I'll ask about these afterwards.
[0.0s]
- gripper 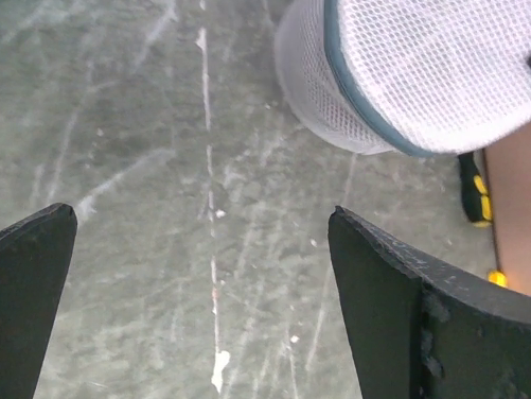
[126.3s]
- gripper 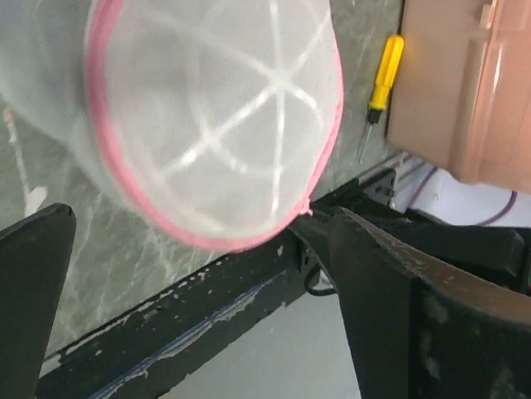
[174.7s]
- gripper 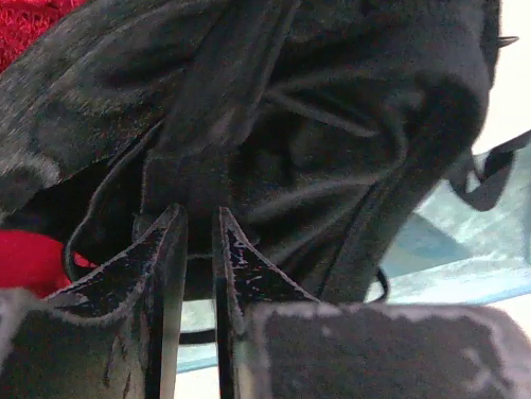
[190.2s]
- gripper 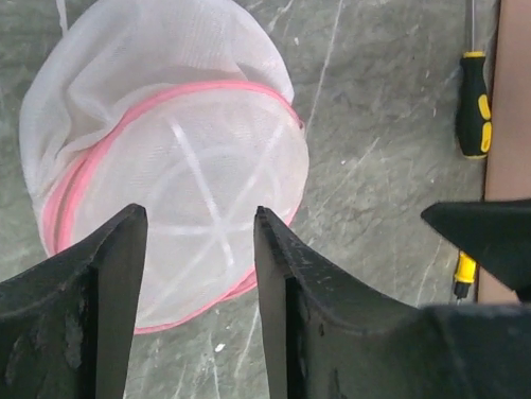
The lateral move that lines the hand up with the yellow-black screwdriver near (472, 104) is 24.6 cm right.
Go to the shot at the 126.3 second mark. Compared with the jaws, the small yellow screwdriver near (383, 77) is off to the right.
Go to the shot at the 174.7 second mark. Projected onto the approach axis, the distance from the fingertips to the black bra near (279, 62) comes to 2.2 cm.
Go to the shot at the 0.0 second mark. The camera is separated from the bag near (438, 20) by 26.3 cm.
